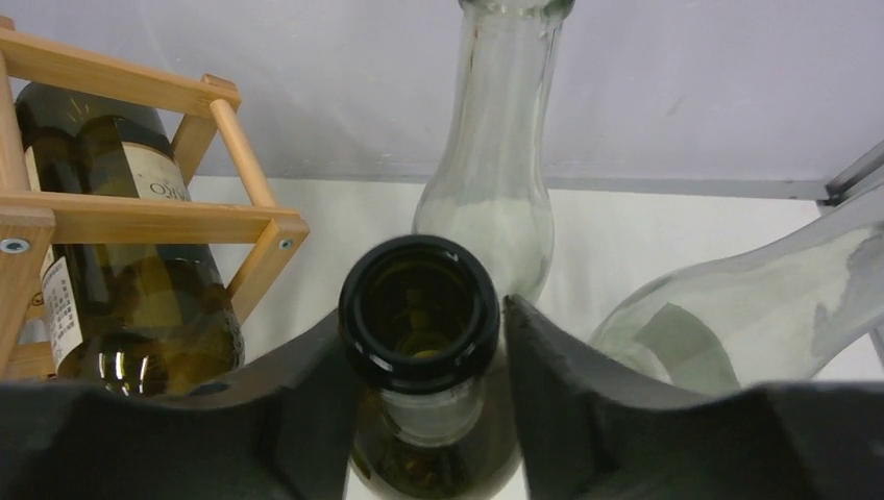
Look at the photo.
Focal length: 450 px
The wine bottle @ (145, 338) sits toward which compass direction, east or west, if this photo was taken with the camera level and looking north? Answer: West
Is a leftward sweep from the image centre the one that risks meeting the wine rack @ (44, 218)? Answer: Yes
